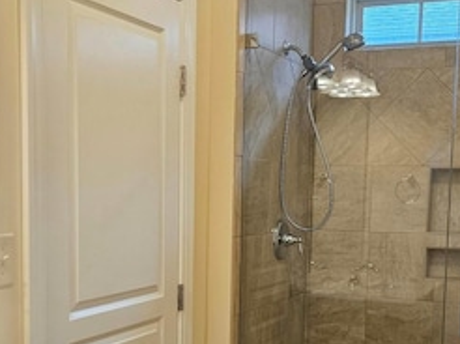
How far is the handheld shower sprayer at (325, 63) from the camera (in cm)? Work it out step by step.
Edges: (282, 54), (364, 41)
Actual size ≈ 37.3 cm
Size in the image = √((364 − 282)² + (54 − 41)²) = 83 px
Focal length ≈ 730 px
Depth = focal length × actual size / size in the image = 730 × 37.3 / 83 = 328.1 cm
